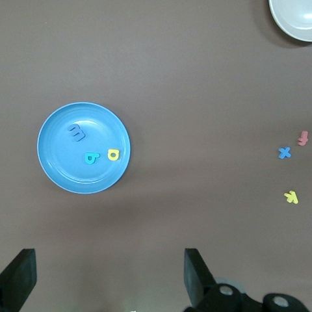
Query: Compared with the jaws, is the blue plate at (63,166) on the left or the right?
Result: Left
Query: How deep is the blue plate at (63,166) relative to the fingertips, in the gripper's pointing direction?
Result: 0.397 m
